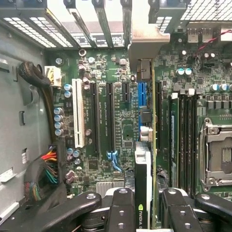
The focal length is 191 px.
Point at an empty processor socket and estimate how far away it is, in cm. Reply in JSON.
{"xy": [226, 155], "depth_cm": 25.9}
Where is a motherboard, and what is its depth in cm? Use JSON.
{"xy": [121, 126], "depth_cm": 25.3}
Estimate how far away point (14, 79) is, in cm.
17.8
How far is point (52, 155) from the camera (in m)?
0.221
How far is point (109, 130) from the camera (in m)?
0.251
